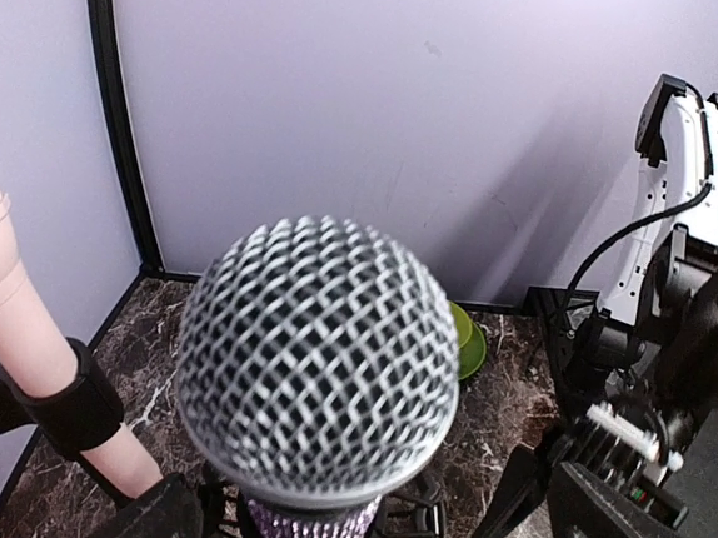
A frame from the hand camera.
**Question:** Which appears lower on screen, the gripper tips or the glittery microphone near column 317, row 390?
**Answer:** The gripper tips.

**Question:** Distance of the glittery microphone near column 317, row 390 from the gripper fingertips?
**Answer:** 2.2 in.

